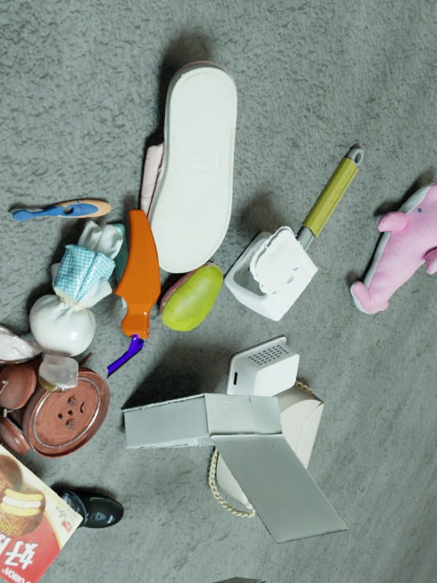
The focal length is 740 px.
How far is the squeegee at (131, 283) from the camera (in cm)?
90.0
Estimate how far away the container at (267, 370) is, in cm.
122.1
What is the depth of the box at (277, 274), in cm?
104.8
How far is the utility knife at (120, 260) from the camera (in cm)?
94.3
